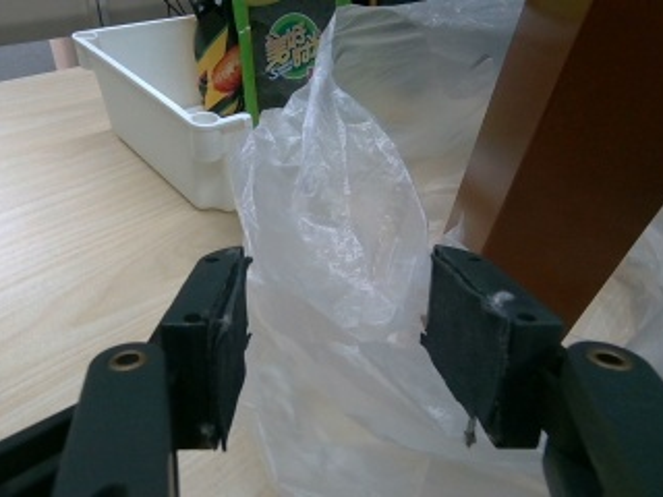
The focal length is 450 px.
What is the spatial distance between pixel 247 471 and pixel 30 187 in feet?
0.876

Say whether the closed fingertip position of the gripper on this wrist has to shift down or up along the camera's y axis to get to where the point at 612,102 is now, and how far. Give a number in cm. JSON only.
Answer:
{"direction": "up", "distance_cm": 4.7}

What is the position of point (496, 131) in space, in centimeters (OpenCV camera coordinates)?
(5.9, -4.2, 16.5)

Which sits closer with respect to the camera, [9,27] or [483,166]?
[483,166]

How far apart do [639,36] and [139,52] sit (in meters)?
0.377

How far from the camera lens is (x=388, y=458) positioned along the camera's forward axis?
0.198 m

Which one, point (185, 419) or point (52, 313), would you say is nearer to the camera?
point (185, 419)

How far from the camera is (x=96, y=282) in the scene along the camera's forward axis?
0.259 m

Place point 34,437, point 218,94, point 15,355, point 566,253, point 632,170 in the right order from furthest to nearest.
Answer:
point 218,94 > point 15,355 > point 566,253 > point 632,170 > point 34,437

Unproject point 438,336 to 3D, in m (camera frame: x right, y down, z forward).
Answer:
(0.023, 0.019, 0.099)

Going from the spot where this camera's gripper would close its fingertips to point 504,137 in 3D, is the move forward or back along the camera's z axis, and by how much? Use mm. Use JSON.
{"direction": "forward", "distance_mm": 43}

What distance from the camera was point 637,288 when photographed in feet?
0.899

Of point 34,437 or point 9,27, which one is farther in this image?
point 9,27

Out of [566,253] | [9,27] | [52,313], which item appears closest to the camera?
[566,253]

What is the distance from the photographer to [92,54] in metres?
0.323

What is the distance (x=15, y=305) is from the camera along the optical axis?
0.784 ft

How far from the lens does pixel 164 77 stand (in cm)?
40.5

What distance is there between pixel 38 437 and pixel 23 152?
37.5cm

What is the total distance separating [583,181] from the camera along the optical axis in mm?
142

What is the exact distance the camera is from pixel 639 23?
0.373ft

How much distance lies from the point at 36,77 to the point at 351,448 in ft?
1.628

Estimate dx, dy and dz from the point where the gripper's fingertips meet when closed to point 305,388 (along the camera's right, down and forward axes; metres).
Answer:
(-0.015, 0.058, 0.098)

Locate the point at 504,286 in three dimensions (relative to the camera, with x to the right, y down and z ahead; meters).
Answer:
(0.031, 0.007, 0.084)

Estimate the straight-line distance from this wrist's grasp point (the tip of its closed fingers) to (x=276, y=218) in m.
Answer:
0.032

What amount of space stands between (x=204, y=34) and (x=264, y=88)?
6.8 centimetres

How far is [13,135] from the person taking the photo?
36.8cm

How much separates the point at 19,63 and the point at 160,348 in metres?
1.983
